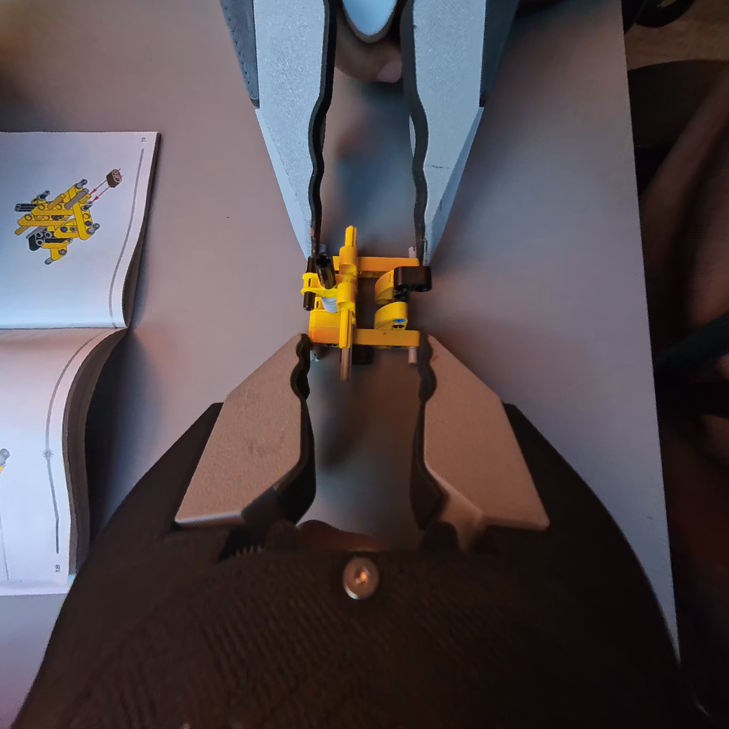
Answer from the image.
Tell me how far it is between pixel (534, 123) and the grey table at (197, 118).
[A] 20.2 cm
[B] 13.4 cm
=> A
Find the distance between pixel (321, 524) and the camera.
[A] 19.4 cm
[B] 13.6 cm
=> B
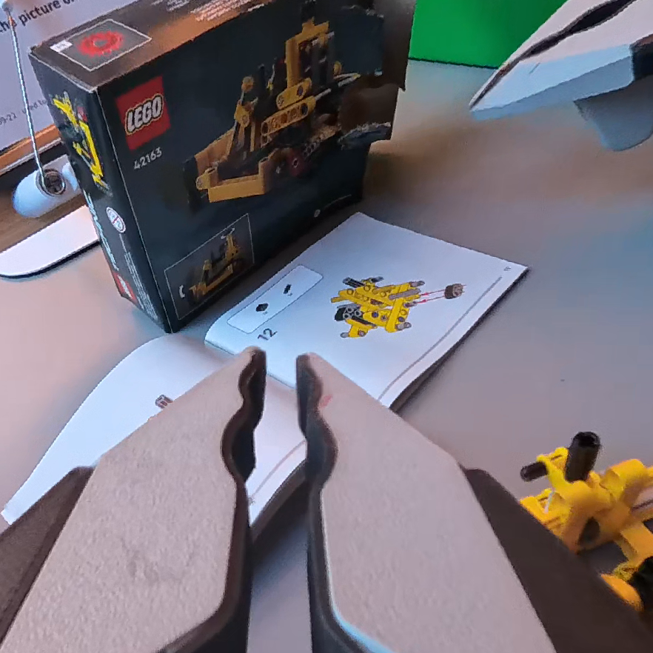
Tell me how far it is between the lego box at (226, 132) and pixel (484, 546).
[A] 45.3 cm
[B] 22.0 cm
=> B
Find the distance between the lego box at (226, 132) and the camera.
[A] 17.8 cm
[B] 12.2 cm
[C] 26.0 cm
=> C
